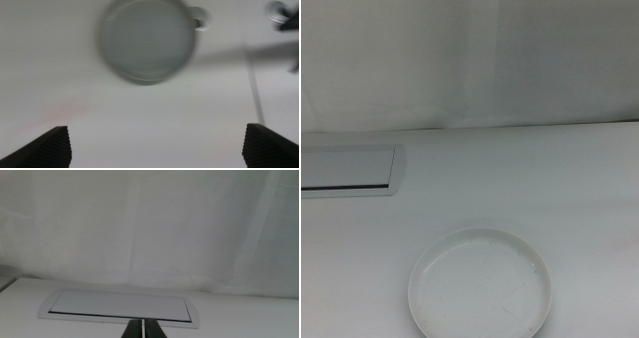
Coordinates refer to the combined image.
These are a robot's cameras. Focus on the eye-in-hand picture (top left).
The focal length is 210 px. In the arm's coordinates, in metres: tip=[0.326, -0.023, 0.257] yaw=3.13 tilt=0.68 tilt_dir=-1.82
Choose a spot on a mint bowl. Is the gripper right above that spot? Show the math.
Mint bowl: at (147, 39)
Going straight down, the gripper lands at: (125, 148)
Gap right in the image ≈ 0.034 m
Gap up in the image ≈ 0.201 m
Image right, in the arm's axes = (cos(yaw), sin(yaw)) = (cos(3.13), sin(3.13)) = (-1.000, 0.012)
Image up, in the arm's axes = (-sin(yaw), cos(yaw)) = (-0.012, -1.000)
Move = gap right × image right + gap up × image up = 0.034 × (-1.000, 0.012) + 0.201 × (-0.012, -1.000) = (-0.036, -0.201) m
New position = tip + move = (0.326, -0.023) + (-0.036, -0.201) = (0.290, -0.224) m
Length of the move = √((-0.036)² + (-0.201)²) = 0.204 m
Lined up (within 0.02 m)? 0.204 ≥ 0.02, so no
